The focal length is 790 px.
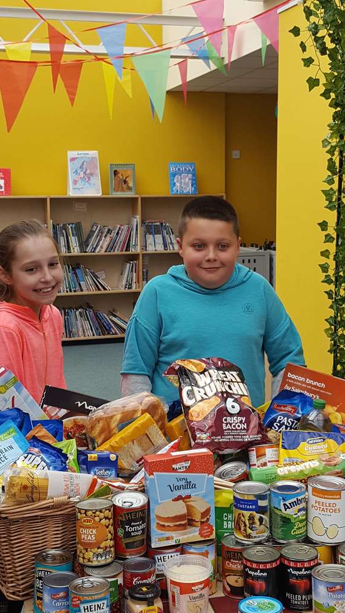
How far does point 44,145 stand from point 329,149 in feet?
21.2

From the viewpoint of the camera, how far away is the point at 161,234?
8.58 meters

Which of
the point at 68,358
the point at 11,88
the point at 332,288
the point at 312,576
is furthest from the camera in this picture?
the point at 68,358

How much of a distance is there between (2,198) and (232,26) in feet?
10.0

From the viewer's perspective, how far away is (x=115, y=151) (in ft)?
28.0

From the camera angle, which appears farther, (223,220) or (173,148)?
(173,148)

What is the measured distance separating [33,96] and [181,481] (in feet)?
24.2

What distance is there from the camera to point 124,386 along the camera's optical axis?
6.72 feet

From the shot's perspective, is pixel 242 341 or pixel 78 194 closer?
pixel 242 341

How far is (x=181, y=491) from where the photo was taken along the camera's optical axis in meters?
1.36

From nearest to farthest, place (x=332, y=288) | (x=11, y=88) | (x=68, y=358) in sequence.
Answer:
(x=332, y=288) < (x=11, y=88) < (x=68, y=358)

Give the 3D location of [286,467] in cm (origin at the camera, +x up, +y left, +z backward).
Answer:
(-30, -21, -146)

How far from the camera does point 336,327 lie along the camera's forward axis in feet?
7.39

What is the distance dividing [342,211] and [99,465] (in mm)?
1090

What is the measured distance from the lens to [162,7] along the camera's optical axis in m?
8.71

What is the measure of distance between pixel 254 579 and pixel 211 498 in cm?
16

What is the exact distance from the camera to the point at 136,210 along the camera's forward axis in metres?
8.60

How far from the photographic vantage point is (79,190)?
828 cm

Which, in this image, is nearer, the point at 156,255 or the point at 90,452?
the point at 90,452

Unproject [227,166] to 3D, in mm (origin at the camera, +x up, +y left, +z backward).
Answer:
(1601, -630, -9113)

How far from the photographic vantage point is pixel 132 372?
205 centimetres

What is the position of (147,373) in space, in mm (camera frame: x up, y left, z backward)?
(-177, 66, -2060)

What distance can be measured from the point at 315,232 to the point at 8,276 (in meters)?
1.40
